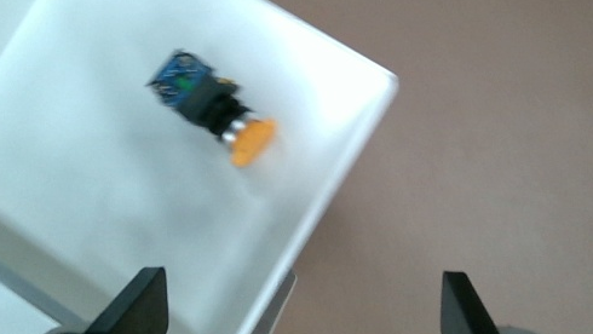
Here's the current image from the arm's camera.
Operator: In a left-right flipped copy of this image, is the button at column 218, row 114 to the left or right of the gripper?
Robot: Right.
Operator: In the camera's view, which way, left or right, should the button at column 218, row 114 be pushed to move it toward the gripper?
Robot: Right.
